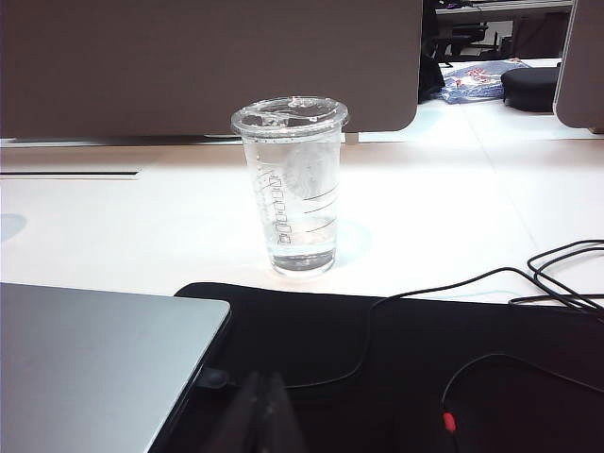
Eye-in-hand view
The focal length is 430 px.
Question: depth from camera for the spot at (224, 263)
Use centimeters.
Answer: 42.9 cm.

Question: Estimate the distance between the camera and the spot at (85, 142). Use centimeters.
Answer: 82.1 cm.

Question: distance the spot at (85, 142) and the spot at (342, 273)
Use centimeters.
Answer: 65.1 cm.

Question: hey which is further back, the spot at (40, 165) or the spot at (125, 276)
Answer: The spot at (40, 165).

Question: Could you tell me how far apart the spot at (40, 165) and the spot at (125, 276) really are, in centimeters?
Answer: 43.5 cm.

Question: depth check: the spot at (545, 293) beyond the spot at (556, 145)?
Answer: No.

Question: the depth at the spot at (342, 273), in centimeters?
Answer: 40.1 cm.

